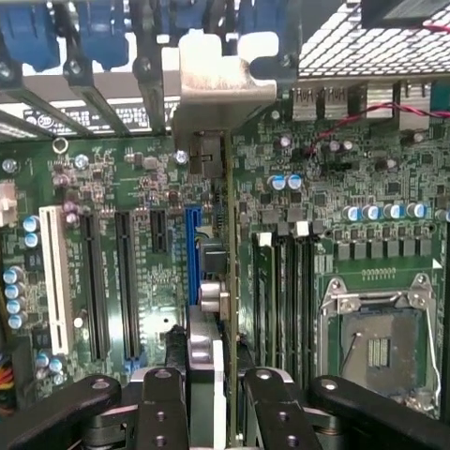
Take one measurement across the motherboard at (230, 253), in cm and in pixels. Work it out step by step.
True span ≈ 27.6 cm
Edges: (2, 243), (447, 263)
Span in the image = √((447 - 2)² + (263 - 243)²) = 445 px
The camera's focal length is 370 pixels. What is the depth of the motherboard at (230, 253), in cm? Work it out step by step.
Depth = focal length · true span / span in the image = 370 · 27.6 / 445 = 22.9 cm
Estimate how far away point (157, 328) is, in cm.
22.8
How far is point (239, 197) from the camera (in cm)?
22.2
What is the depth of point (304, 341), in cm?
23.1
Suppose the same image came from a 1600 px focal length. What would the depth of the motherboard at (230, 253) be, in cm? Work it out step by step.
Depth = focal length · true span / span in the image = 1600 · 27.6 / 445 = 99.2 cm
